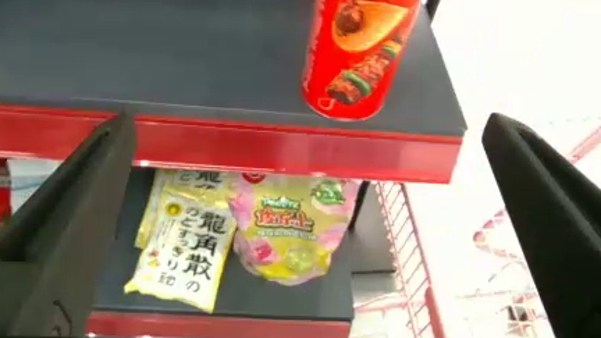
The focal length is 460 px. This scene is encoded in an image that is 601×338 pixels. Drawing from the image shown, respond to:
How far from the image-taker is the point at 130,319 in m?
0.653

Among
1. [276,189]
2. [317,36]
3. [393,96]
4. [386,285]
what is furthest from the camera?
[386,285]

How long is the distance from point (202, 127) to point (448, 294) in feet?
1.051

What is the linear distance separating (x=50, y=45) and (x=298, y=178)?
1.084 feet

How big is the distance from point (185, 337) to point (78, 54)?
474 millimetres

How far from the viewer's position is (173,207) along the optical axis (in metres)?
0.720

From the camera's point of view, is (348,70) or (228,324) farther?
(228,324)

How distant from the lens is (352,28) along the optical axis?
0.912ft

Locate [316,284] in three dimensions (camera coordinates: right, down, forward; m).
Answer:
(0.024, 0.177, 0.709)

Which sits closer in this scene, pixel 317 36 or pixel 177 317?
pixel 317 36

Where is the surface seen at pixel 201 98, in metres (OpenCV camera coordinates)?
(-0.074, -0.053, 0.334)

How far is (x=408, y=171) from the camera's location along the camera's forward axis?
35.8cm

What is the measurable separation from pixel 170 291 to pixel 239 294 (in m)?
0.102

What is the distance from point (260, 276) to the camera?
701mm

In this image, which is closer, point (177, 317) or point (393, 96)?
point (393, 96)

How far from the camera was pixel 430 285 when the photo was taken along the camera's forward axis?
497mm

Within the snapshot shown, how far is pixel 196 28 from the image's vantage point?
391mm

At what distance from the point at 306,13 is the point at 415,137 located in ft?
0.554

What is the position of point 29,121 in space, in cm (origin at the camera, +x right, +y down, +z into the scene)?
(-19.4, -3.4, 31.2)

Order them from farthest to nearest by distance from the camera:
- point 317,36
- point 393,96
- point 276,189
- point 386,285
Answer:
point 386,285, point 276,189, point 393,96, point 317,36

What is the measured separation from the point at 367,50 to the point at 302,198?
33.2cm

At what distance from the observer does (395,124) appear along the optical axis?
0.342 m

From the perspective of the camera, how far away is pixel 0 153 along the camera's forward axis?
1.056 ft
